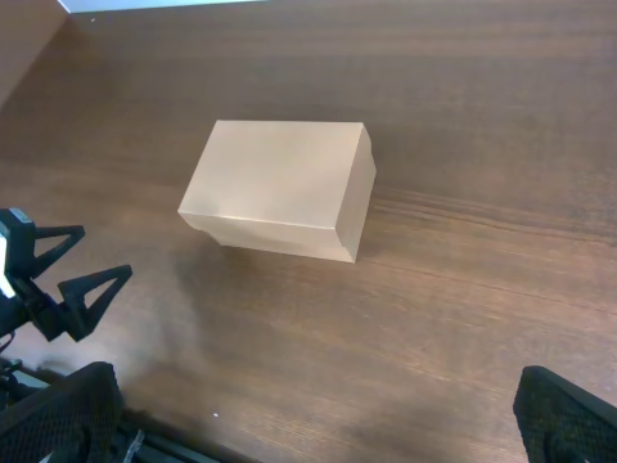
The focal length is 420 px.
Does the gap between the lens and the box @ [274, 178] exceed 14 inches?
yes
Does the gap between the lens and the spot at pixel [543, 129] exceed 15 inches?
yes
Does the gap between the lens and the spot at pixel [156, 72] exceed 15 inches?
yes
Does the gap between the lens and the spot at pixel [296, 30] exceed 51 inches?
no
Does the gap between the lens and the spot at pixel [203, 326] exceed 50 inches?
no
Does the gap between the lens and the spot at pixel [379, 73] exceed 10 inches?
yes
